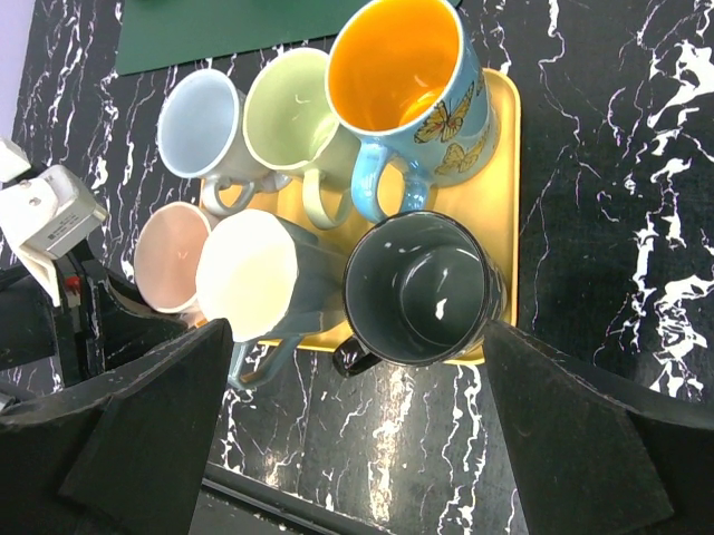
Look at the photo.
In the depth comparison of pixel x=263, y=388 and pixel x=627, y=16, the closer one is pixel x=627, y=16.
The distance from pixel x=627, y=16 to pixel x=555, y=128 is 0.087 metres.
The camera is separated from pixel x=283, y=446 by 0.383 metres.
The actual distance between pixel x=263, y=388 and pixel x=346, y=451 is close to 0.097 metres.
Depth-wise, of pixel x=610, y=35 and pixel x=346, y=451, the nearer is pixel x=610, y=35.
